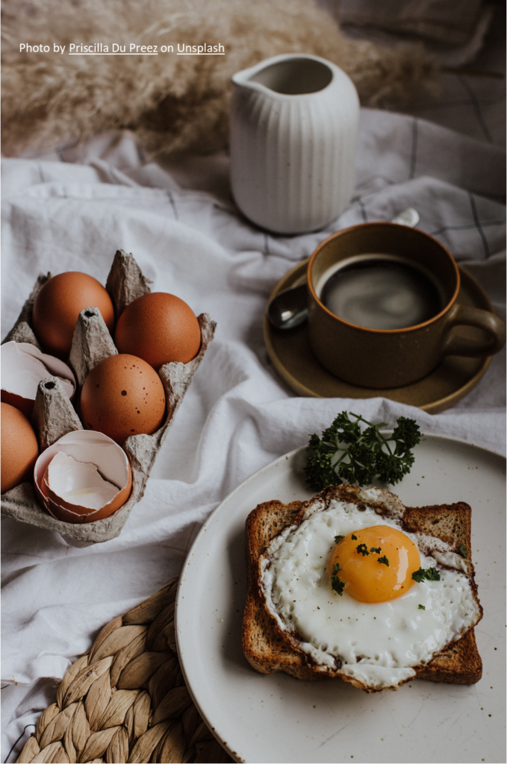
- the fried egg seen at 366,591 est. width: 0.106m
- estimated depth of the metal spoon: 0.575m
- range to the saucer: 0.542m
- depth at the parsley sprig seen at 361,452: 0.493m
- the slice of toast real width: 0.113m
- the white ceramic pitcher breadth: 0.082m
